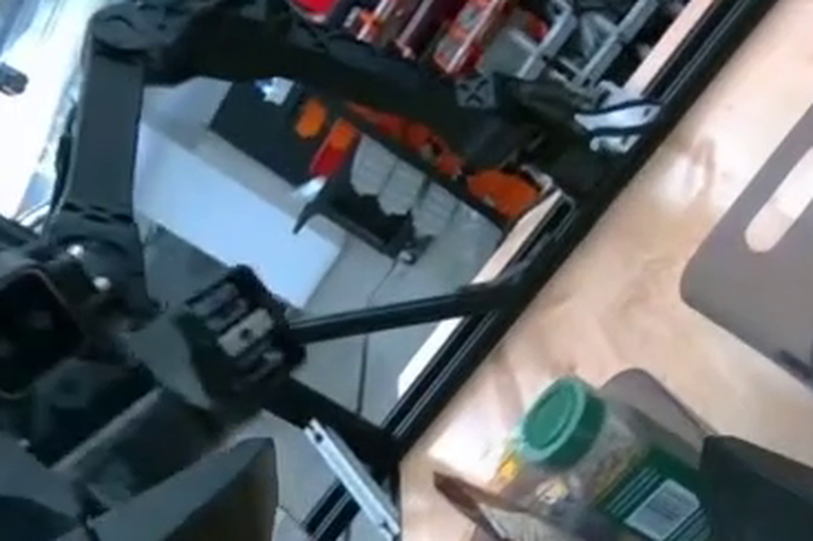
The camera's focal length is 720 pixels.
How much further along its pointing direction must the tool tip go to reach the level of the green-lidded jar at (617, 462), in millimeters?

175mm.

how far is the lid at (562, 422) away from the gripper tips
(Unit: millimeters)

210mm.

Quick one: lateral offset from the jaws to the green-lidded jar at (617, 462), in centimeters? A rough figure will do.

8cm right.

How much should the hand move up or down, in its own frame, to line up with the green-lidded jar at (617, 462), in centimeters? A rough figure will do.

10cm down.

